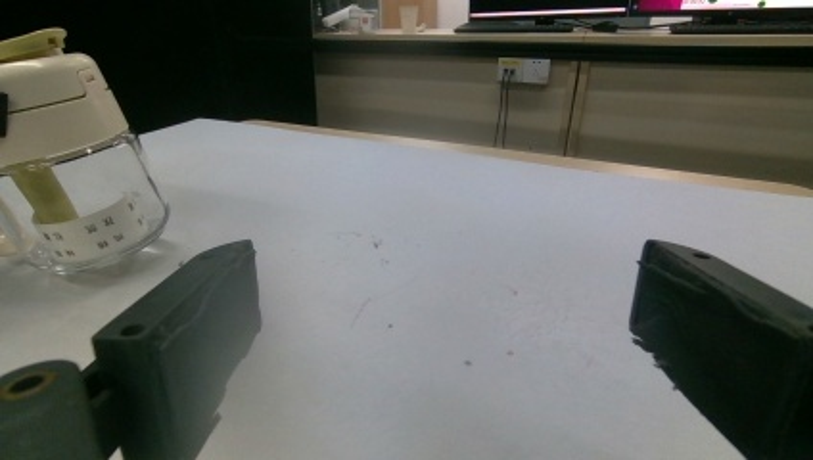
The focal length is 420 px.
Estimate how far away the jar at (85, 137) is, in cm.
24.6
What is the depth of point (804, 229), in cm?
30.3
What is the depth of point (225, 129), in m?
0.60
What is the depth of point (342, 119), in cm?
178.6
